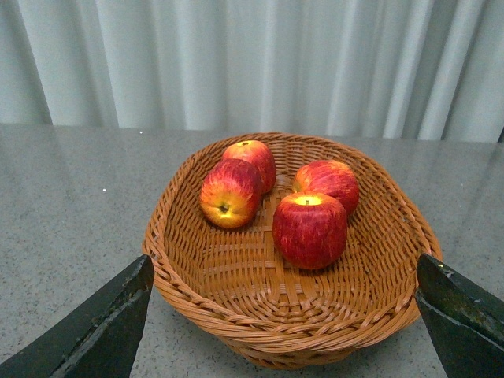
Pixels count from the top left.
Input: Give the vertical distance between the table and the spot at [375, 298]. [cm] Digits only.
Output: 1.8
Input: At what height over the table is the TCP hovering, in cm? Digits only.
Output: 15.3
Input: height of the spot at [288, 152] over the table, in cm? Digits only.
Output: 4.6
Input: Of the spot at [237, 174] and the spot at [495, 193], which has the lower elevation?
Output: spot at [495, 193]
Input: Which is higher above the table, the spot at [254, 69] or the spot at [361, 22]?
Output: spot at [361, 22]
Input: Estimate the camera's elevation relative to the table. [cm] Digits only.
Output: 22.2
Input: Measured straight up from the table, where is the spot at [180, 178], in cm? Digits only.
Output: 6.6
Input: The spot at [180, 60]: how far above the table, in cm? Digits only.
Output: 13.8
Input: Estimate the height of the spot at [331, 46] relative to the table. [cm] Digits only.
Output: 17.0
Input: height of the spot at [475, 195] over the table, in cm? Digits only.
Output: 0.0
